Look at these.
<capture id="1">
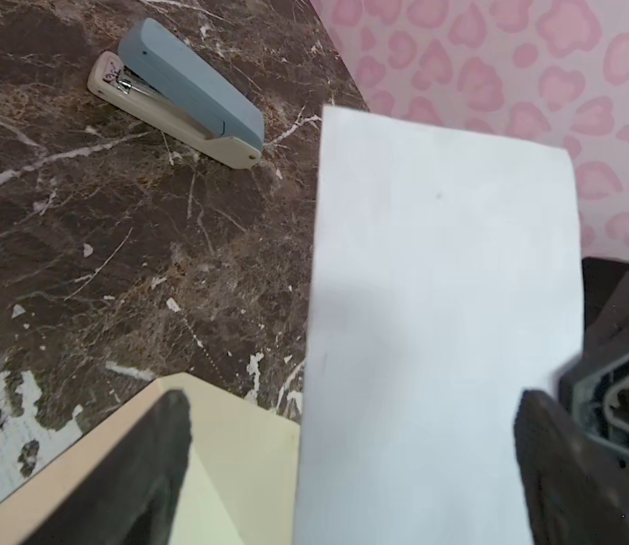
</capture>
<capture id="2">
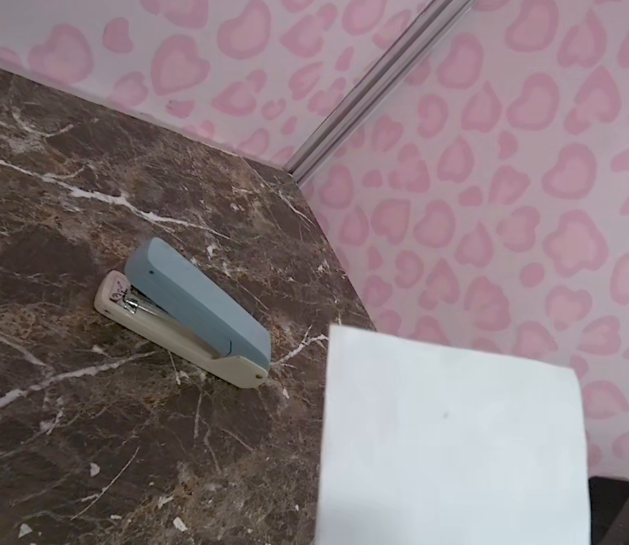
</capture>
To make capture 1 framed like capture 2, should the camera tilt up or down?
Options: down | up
up
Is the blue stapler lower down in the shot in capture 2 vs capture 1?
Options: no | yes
yes
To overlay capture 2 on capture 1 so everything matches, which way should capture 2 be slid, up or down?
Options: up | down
up
